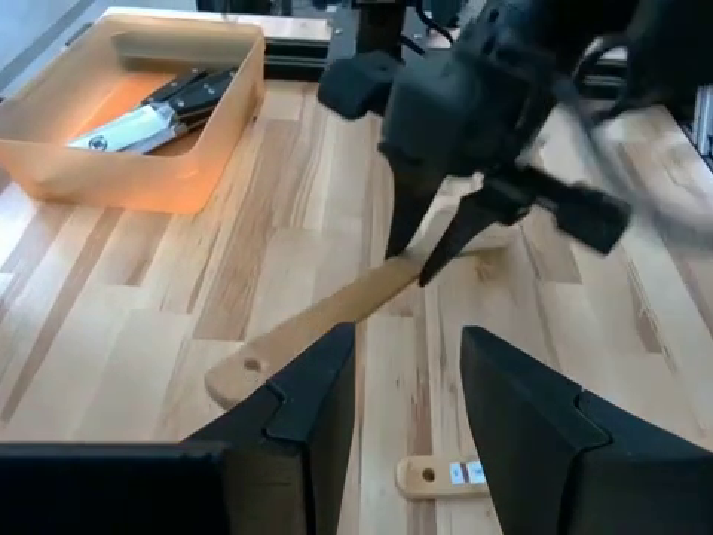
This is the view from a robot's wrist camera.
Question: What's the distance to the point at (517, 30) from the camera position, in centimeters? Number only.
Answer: 22.4

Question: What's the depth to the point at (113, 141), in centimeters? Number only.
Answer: 47.3

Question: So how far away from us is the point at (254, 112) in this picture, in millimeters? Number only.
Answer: 555

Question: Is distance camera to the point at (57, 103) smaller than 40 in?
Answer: yep

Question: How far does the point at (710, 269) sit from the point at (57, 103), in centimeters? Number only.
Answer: 65.3

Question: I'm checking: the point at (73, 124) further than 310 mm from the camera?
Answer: yep

